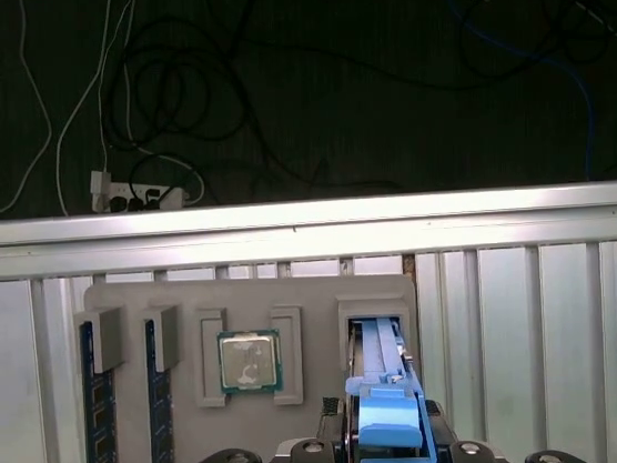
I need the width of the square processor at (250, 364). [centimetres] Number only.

3.5

